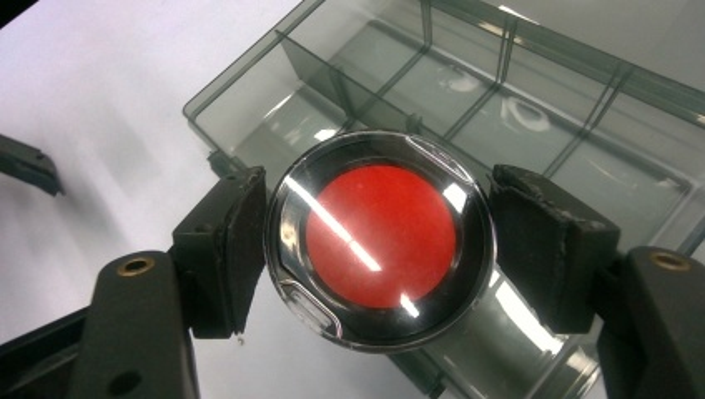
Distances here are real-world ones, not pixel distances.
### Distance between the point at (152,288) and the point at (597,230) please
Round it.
8 cm

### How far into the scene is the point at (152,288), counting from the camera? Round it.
6 cm

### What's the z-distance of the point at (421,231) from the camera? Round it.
8 cm

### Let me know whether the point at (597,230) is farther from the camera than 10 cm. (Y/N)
N

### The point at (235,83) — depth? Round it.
19 cm

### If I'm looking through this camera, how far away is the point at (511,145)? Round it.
17 cm

